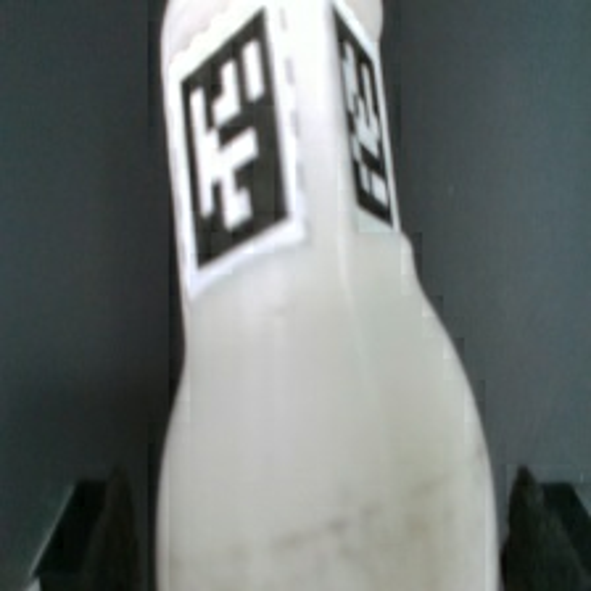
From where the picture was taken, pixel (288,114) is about 0.074 meters away.
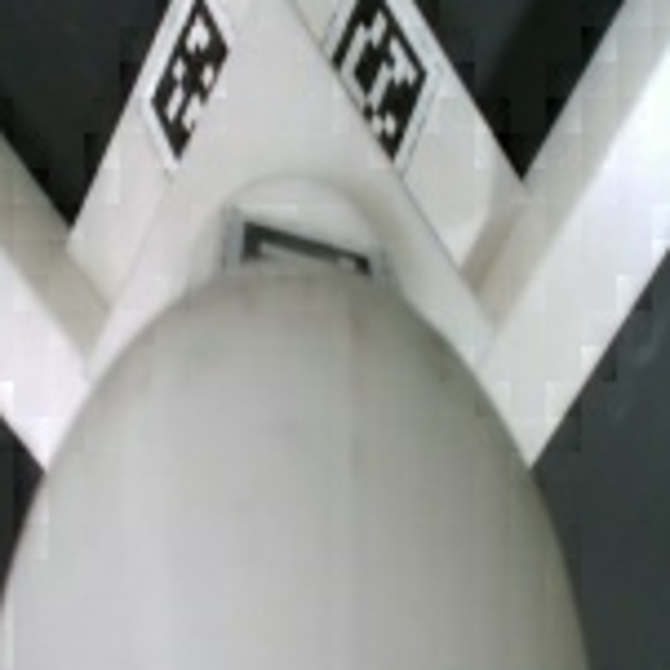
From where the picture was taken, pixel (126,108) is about 0.183 meters away.
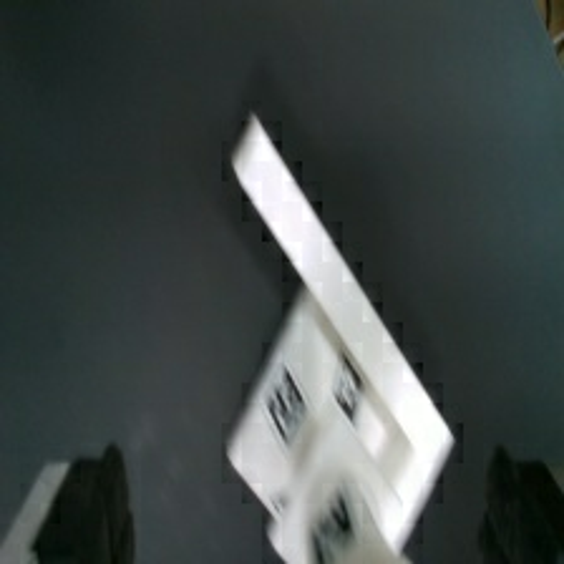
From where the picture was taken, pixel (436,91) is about 0.261 meters away.
